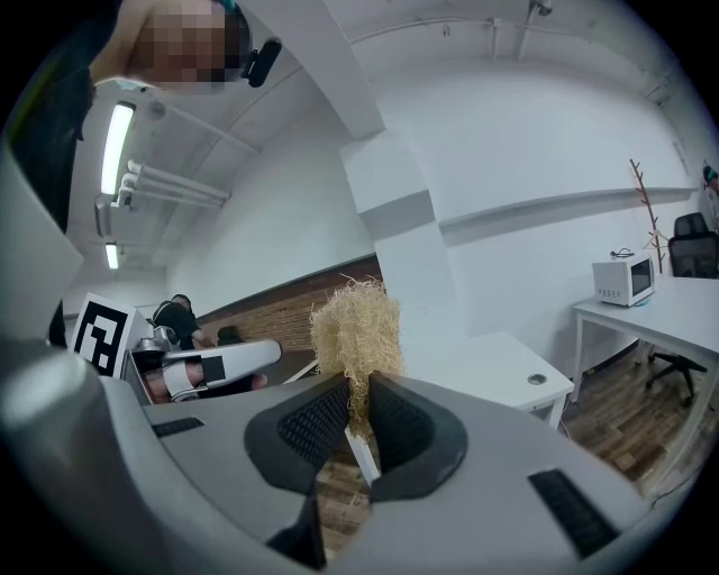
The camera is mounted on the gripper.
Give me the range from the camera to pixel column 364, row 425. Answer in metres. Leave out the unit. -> 0.10
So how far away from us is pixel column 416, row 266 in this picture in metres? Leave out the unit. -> 0.95
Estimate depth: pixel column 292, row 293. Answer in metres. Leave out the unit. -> 1.50
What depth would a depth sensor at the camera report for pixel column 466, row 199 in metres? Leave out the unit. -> 0.85
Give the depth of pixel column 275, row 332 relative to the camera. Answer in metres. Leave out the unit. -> 1.61
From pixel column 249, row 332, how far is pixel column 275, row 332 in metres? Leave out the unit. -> 0.48
